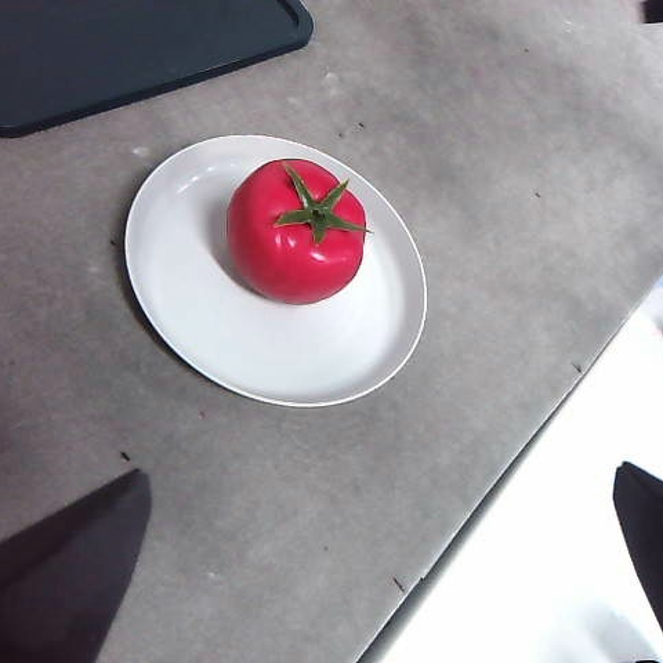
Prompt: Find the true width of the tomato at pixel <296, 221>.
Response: 7.9 cm

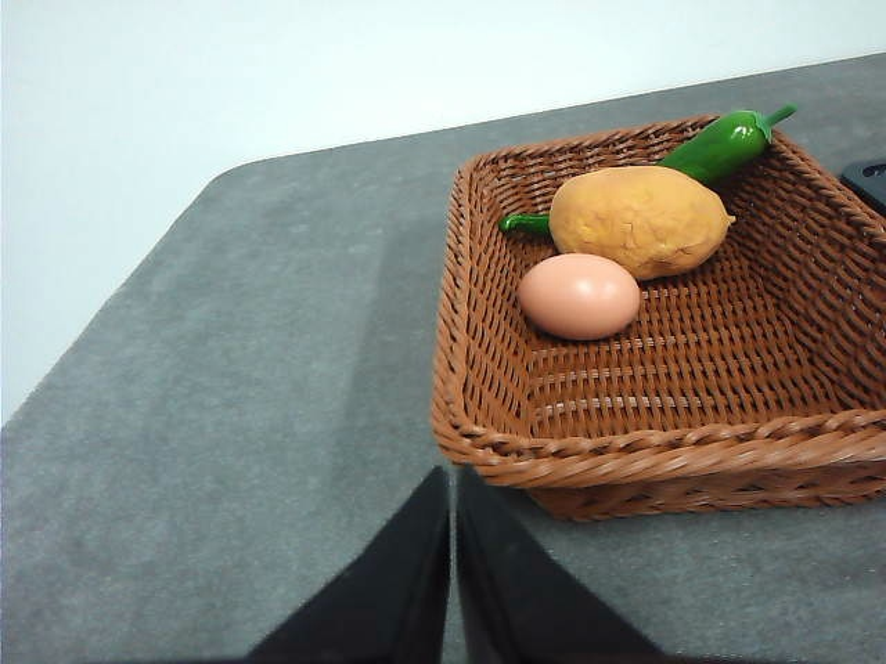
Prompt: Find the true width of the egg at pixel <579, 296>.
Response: 5.9 cm

